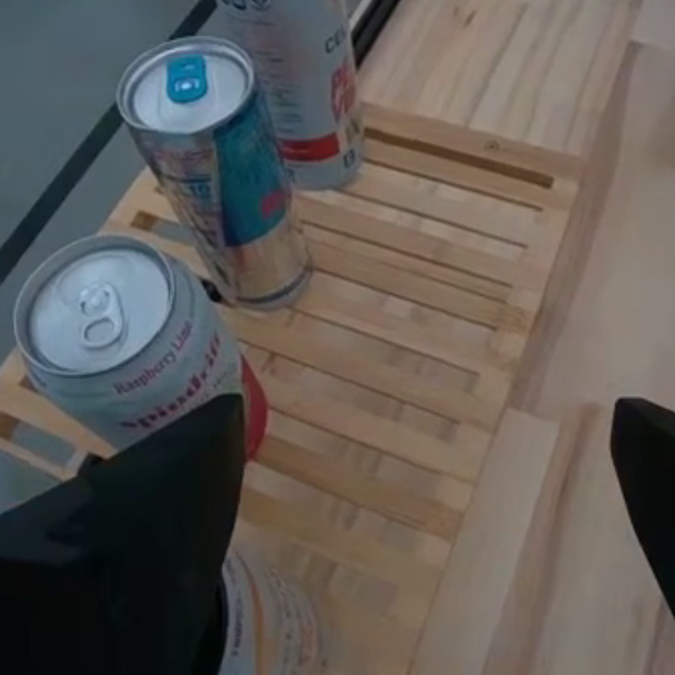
Operator: Would a rightward swipe starting at the white can @ [293, 45], as seen by the camera, head toward the pink-and-white can @ [133, 357]?
Robot: no
Operator: Which way in the image would the pink-and-white can @ [133, 357] need to slide to cover the white can @ [293, 45], right or left?
Robot: right
Operator: If the camera rolled a half turn around its lens axis, which side of the image would the blue can @ [225, 163] be on, left or right?
Robot: right
Operator: Would turning the camera left swing it away from or toward the blue can @ [225, 163]?
Robot: toward
